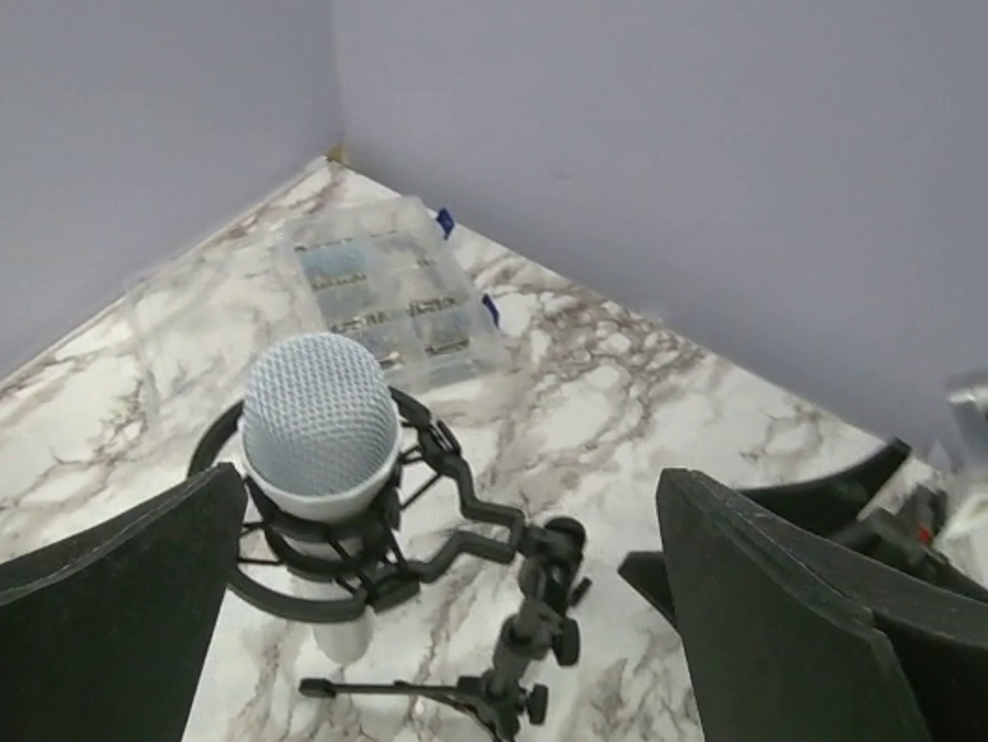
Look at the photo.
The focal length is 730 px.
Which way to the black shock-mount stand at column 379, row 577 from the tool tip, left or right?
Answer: left
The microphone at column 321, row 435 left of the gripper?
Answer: yes
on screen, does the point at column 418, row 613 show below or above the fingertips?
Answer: below
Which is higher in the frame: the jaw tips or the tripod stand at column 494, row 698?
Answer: the jaw tips
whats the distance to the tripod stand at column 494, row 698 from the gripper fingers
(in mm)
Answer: 280
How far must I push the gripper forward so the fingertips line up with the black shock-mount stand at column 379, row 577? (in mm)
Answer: 29
